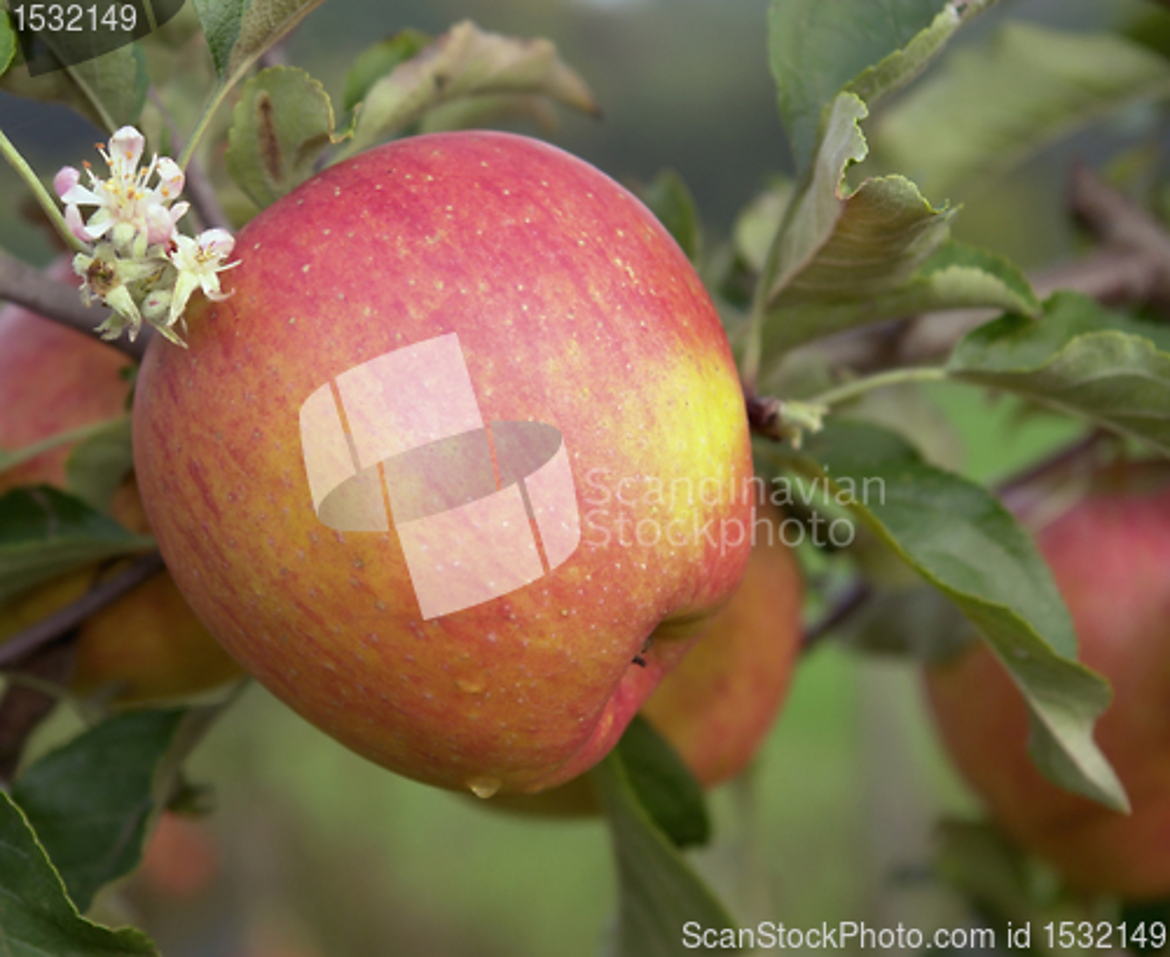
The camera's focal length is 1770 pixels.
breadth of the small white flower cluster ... 0.024 metres
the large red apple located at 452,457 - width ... 0.077 metres
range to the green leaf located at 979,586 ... 0.249 metres
